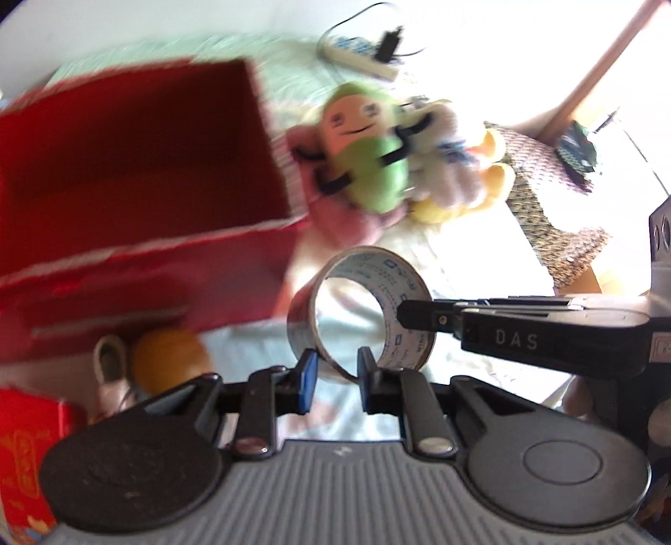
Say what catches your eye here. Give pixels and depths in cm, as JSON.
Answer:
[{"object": "small shoe", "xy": [109, 360], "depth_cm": 16.3}]

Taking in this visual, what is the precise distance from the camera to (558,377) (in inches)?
12.74

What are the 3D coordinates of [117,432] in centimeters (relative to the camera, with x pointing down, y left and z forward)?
(3.6, 5.3, 5.1)

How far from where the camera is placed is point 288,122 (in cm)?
36.4

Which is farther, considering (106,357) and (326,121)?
(326,121)

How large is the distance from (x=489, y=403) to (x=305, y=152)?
0.869 ft

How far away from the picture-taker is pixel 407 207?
0.347m

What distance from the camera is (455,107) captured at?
26.9cm

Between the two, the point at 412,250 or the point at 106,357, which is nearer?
the point at 106,357

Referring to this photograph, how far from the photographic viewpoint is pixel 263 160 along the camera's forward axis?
0.182 metres

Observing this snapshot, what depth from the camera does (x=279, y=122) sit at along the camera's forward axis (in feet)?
1.177

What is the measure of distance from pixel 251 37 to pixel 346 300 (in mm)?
577

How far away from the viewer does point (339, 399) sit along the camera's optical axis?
23.4 centimetres

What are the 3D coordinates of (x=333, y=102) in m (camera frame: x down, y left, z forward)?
(-0.159, 0.011, 0.250)

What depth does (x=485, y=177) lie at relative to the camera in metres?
0.303

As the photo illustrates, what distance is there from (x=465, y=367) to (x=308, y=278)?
0.577 feet

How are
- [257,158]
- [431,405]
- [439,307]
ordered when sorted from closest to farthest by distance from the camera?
[431,405] < [439,307] < [257,158]

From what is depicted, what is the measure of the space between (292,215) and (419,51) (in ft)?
2.678
